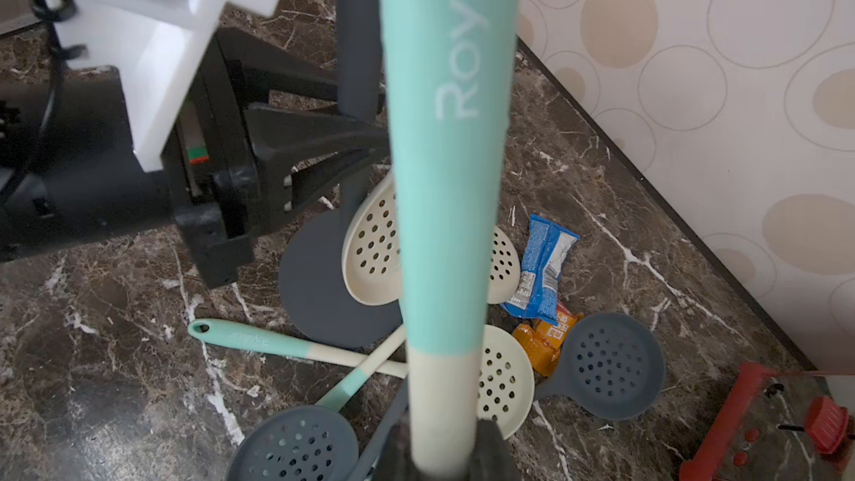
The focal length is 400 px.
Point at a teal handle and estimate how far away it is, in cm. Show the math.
Position in the image: (235, 335)
Edge pixels: (188, 324), (308, 353)
Apparent size = sqrt((308 - 188)^2 + (353 - 324)^2) = 123 px
Real size ≈ 11.0 cm
Distance = focal length * real size / apparent size = 400 * 11.0 / 123 = 35.8 cm
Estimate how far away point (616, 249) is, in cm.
50.4
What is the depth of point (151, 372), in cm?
34.6
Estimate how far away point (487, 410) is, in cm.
37.3
